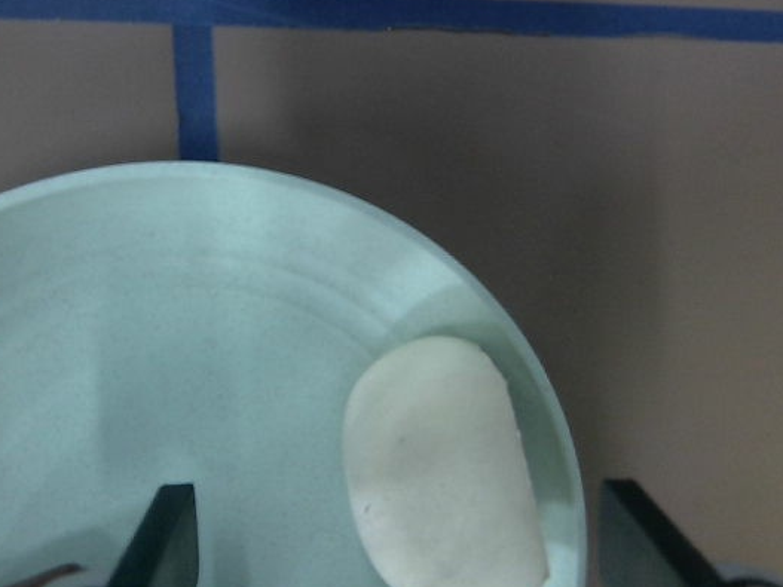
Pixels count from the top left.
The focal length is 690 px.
From the tips of the fingers, how far forward along the approach axis is the pale green plate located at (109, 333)?
A. 58 millimetres B. 27 millimetres C. 13 millimetres
-> C. 13 millimetres
Should the end effector go left or right so it's aligned with the pale green plate?
A. left B. right
-> A. left
